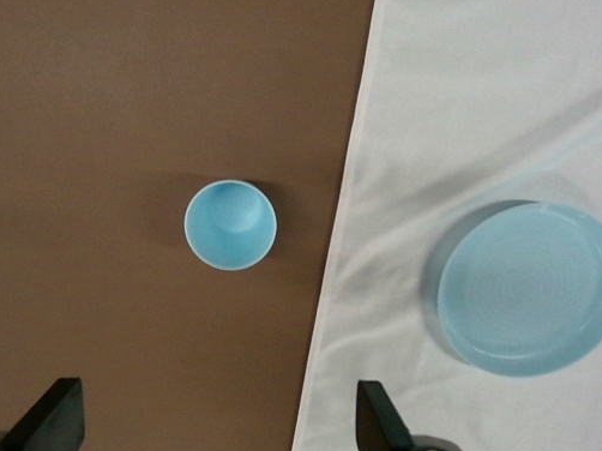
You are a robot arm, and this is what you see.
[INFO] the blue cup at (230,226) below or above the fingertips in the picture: above
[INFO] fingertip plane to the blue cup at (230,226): 30.9 cm
